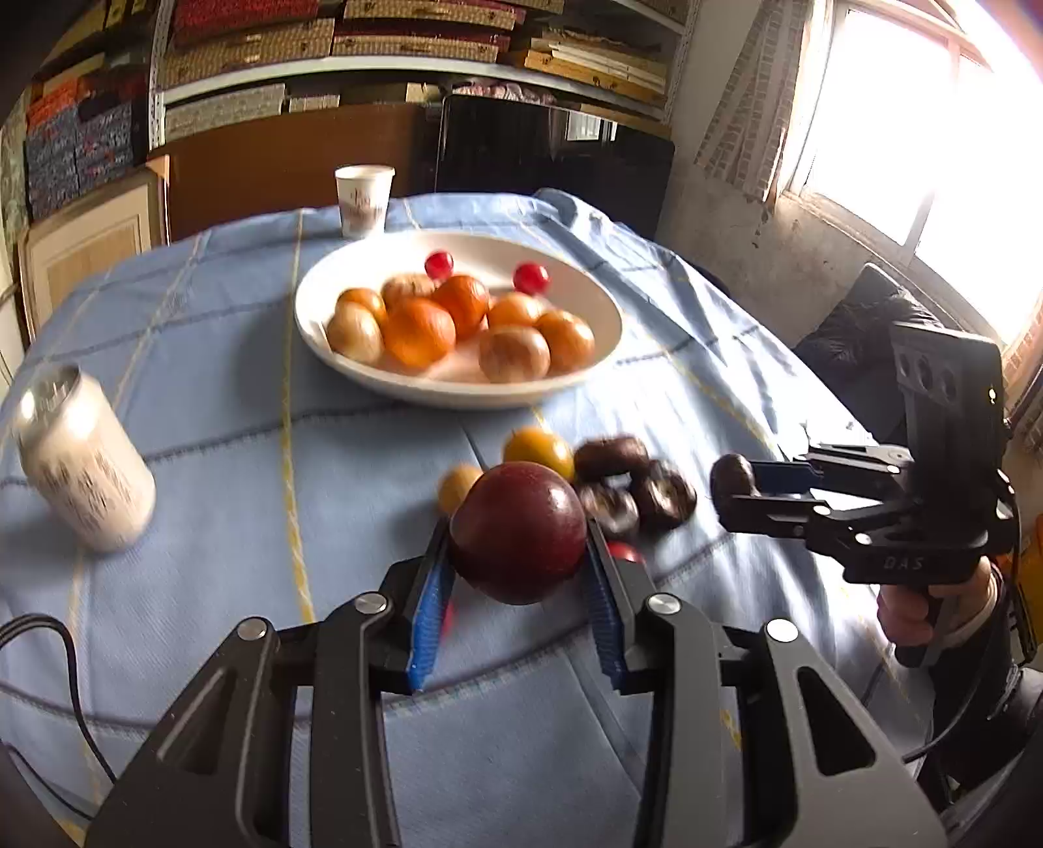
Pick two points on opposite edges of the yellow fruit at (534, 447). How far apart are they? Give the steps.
Actual size: about 3.3 cm
Opposite edges: (508, 440), (573, 459)
Apparent size = sqrt((573 - 508)^2 + (459 - 440)^2) = 68 px
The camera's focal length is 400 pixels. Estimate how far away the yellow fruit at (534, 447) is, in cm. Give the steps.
Distance = focal length * actual size / apparent size = 400 * 3.3 / 68 = 19.4 cm
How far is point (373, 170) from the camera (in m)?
0.400
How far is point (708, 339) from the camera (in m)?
0.378
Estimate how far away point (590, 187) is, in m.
1.262
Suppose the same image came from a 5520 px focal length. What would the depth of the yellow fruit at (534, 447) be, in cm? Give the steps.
Distance = focal length * actual size / apparent size = 5520 * 3.3 / 68 = 267.9 cm
